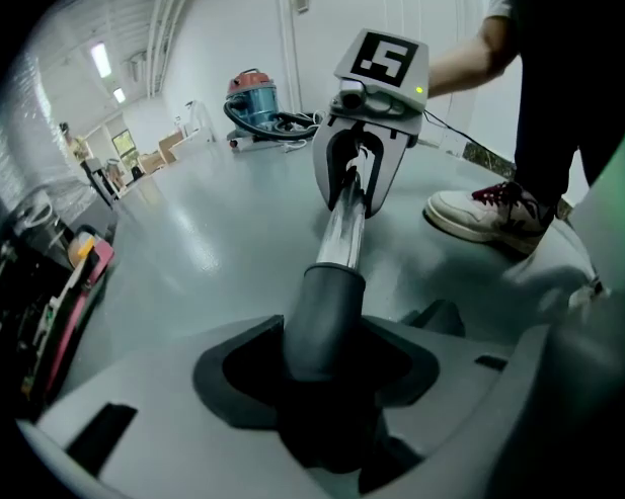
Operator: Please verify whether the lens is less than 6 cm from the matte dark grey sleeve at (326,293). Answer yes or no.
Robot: No.
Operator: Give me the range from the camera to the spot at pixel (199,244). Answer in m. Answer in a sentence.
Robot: The camera is separated from the spot at pixel (199,244) by 0.257 m.
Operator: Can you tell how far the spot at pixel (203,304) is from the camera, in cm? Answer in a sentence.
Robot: The estimated depth of the spot at pixel (203,304) from the camera is 17.9 cm.
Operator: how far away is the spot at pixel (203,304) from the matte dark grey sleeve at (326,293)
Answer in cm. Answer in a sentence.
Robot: Between the matte dark grey sleeve at (326,293) and the spot at pixel (203,304), the distance is 19.0 cm.
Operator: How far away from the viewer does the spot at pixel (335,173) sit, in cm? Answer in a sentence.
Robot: Relative to the camera, the spot at pixel (335,173) sits at a depth of 16.1 cm.
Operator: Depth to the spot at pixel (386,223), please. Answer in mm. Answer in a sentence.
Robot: Looking through the camera, the spot at pixel (386,223) is about 244 mm away.
